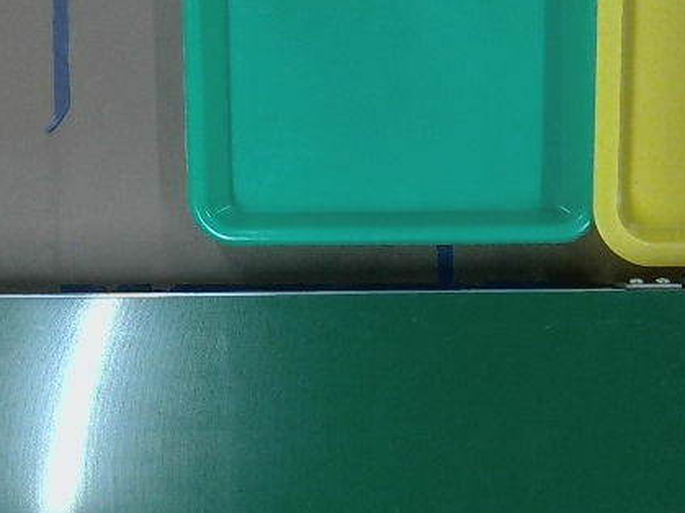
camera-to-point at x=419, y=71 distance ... 485 millimeters.
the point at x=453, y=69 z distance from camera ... 483 millimeters.
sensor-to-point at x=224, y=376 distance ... 427 millimeters.
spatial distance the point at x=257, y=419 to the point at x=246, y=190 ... 150 millimeters.
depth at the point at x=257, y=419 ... 426 millimeters.
